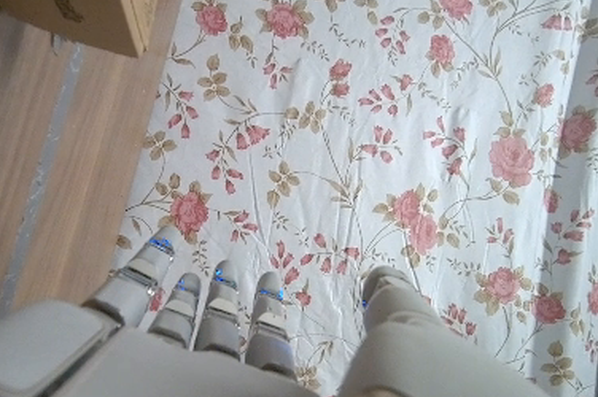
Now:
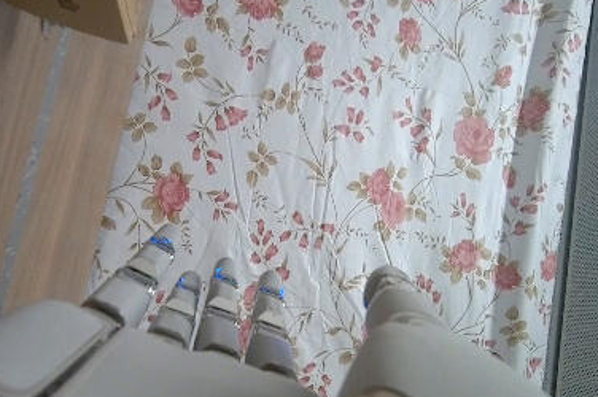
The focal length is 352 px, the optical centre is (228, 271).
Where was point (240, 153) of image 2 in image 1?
[261, 172]
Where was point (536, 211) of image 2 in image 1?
[582, 239]
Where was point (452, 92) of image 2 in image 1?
[487, 112]
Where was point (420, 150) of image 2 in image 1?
[453, 171]
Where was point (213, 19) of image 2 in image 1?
[237, 38]
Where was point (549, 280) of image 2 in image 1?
[597, 313]
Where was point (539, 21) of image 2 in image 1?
[583, 37]
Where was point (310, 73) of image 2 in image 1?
[336, 92]
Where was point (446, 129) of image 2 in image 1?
[481, 150]
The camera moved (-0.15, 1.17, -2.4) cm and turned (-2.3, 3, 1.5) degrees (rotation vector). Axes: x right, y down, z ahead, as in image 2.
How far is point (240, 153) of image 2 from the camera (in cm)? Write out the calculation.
In image 1: (261, 172)
Lens distortion: small, but non-square pixels can throw off triangulation
Depth by eye ≈ 57.1 cm
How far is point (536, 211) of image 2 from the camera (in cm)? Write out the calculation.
In image 1: (582, 239)
Lens distortion: small
With the camera's turn undone = (582, 239) rotated by (2.3, -3, -1.5) degrees = (547, 218)
Parallax in x = 547 − 536 = 11 px
Pixels from centre = 547 − 228 = 319 px
Depth = (focal length × move right − pixels from centre × move ahead) / parallax = (352 × (-0.15) − 319 × (-2.4)) / 11 = (-52.8 − (-765.6)) / 11 = 712.8 / 11 = 64.8 cm
